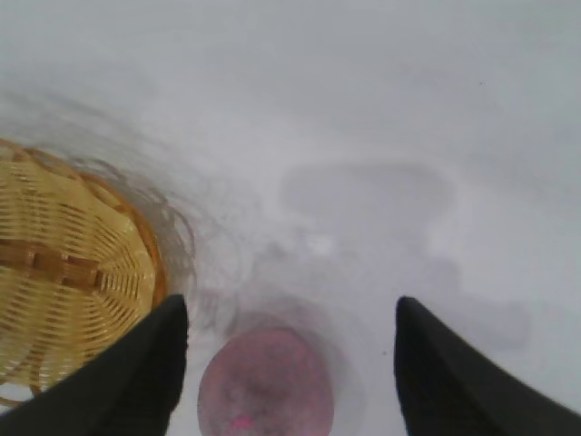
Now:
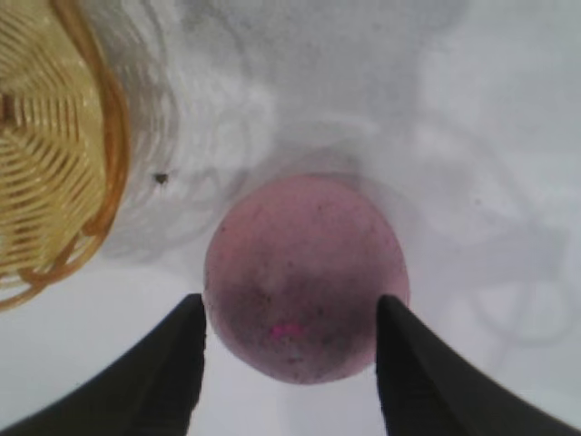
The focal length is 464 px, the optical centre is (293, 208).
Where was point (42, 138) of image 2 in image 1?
[114, 298]
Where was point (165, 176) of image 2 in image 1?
hidden
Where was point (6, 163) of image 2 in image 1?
[89, 312]
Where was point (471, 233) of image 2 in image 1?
[382, 376]
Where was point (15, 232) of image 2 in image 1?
[85, 356]
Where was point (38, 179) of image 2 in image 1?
[106, 323]
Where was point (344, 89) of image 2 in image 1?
[297, 275]
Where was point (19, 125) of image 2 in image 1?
[102, 290]
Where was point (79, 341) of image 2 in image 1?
out of view
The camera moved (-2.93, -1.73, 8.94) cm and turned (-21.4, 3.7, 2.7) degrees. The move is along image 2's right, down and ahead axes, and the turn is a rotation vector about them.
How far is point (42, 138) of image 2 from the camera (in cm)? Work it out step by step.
In image 1: (114, 298)
Lens distortion: small
Corrected for the turn = (114, 298) rotated by (21.4, -3.7, -2.7) degrees = (80, 132)
Disparity in x = 80 − 42 = 38 px
Pixels from centre = 80 − 293 = -213 px
Depth = (focal length × move right − pixels from centre × move ahead) / disparity = (464 × (-2.93) − (-213) × 8.94) / 38 = (-1359.52 − (-1904.22)) / 38 = 544.7 / 38 = 14.3 cm
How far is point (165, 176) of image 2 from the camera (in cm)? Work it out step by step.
In image 1: hidden, so can't triangulate
Estimated depth ≈ 15.7 cm
